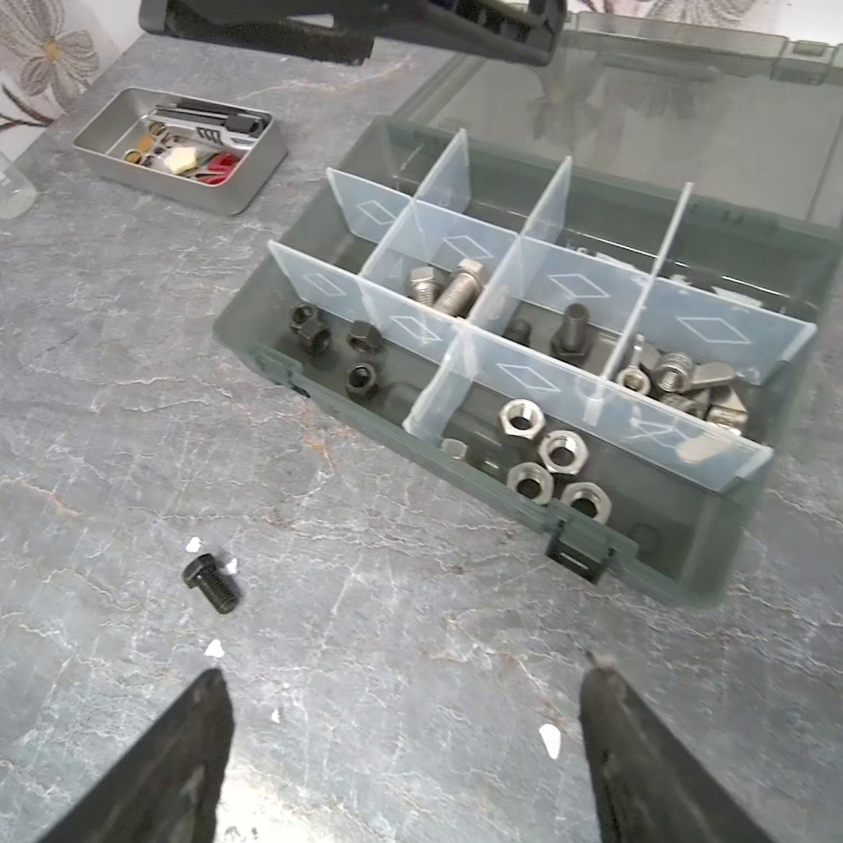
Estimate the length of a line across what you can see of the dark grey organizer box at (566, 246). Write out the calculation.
Real span ≈ 30.0 cm
Opposite edges: (342, 157), (815, 346)
Apparent span = √((815 − 342)² + (346 − 157)²) = 509 px
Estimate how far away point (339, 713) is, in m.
0.247
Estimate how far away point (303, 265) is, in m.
0.312
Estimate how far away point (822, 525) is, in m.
0.239
